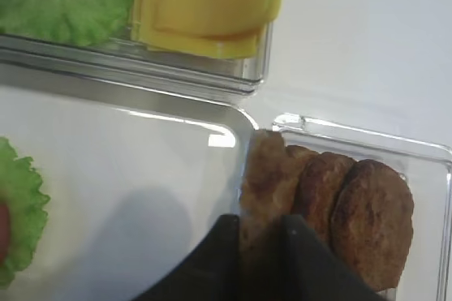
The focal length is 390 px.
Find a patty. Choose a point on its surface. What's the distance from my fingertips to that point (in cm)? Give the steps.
Where the fingertips would meet: pixel (260, 245), depth ≈ 12.2 cm
Patty: pixel (321, 178), depth ≈ 24.7 cm
Ahead = object depth - fingertip depth = 24.7 - 12.2 = 12.5 cm
Right of the fingertips ≈ 3.8 cm
Down from the fingertips ≈ -1.6 cm
Straight-line distance = sqrt(ahead^2 + right^2 + down^2) = sqrt(12.5^2 + 3.8^2 + (-1.6)^2) = 13.2 cm
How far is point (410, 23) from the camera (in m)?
0.342
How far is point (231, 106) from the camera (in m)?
0.275
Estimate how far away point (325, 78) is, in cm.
31.9
